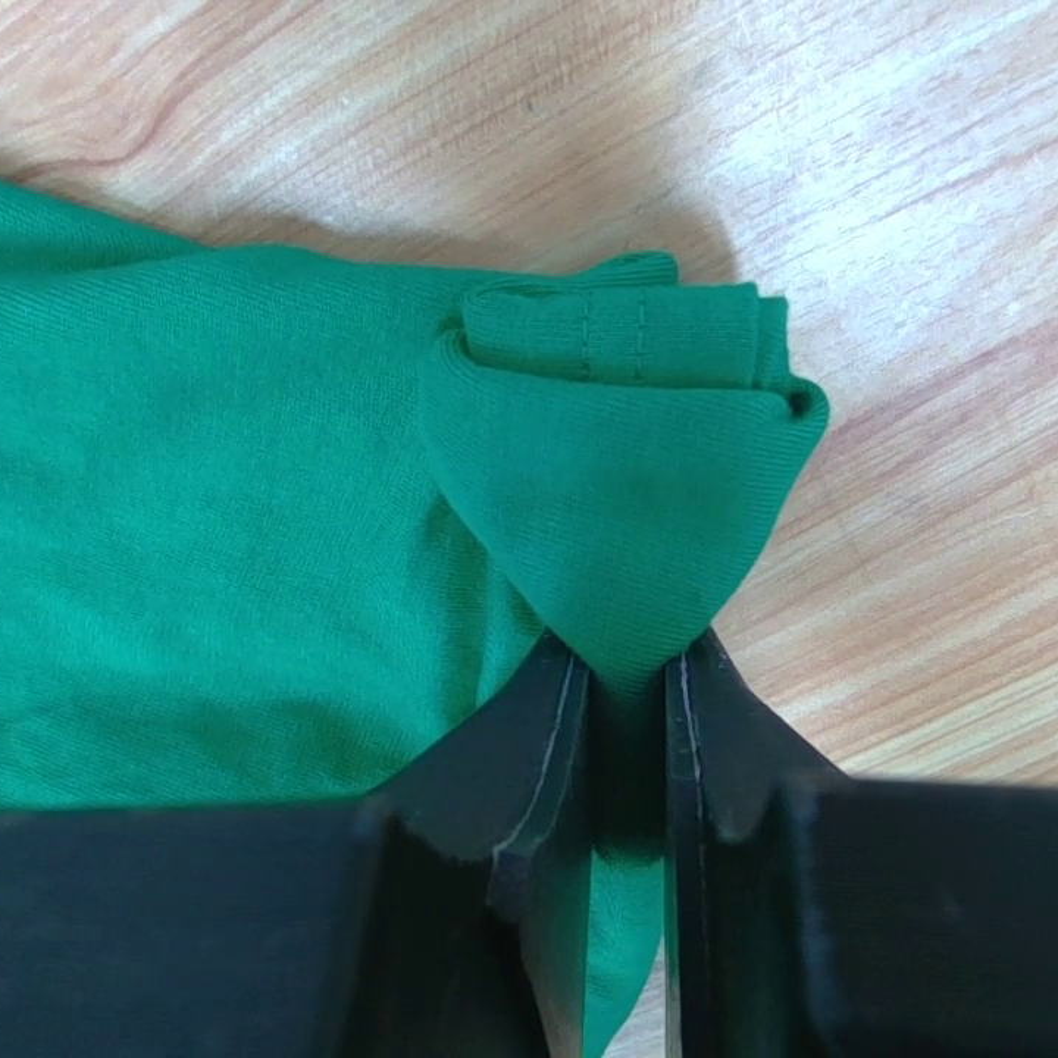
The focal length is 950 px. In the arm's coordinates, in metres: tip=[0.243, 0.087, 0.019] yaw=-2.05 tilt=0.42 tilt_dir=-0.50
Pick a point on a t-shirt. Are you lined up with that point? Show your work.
T-shirt: pixel (27, 507)
Spot straight below the gripper: (620, 617)
Gap right in the image ≈ -0.088 m
Gap up in the image ≈ 0.023 m
Image right, in the arm's axes = (cos(yaw), sin(yaw)) = (cos(-2.05), sin(-2.05)) = (-0.461, -0.887)
Image up, in the arm's axes = (-sin(yaw), cos(yaw)) = (0.887, -0.461)
Move = gap right × image right + gap up × image up = -0.088 × (-0.461, -0.887) + 0.023 × (0.887, -0.461) = (0.061, 0.067) m
Goal = tip + move = (0.243, 0.087) + (0.061, 0.067) = (0.304, 0.154) m
Distance to move = √(0.061² + 0.067²) = 0.091 m
Lined up (within 0.02 m)? 0.091 ≥ 0.02, so no
